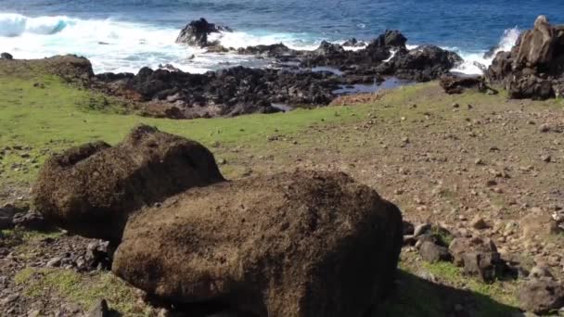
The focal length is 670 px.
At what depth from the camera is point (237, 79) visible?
99.8 feet

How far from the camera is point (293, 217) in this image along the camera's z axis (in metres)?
6.05

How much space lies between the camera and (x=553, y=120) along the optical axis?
52.7 ft

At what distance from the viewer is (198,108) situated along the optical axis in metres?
25.5

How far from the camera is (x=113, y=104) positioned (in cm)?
1980

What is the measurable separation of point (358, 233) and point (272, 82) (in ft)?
81.9

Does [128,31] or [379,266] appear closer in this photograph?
[379,266]

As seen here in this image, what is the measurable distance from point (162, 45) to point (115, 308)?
40.2 metres

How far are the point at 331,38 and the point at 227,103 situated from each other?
917 inches

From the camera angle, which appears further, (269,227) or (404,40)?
(404,40)

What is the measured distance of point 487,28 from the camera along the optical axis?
49.7m

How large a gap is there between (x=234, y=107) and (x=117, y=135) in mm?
9716

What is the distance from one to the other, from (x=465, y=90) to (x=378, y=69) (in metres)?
15.1

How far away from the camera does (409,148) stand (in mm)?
14242

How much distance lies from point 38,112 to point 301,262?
13528 millimetres

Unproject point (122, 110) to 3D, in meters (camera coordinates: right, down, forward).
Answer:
(-4.58, -1.38, 19.38)

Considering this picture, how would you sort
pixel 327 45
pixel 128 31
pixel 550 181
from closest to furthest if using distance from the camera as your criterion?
pixel 550 181 < pixel 327 45 < pixel 128 31

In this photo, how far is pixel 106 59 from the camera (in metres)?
38.4

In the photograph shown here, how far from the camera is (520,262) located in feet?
28.3

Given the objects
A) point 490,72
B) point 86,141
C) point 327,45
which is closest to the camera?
point 86,141

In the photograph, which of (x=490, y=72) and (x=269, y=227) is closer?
(x=269, y=227)

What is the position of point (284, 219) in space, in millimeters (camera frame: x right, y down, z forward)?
(21, 548, 6066)

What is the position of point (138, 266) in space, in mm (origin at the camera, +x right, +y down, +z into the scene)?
(-1377, 1038, 6465)
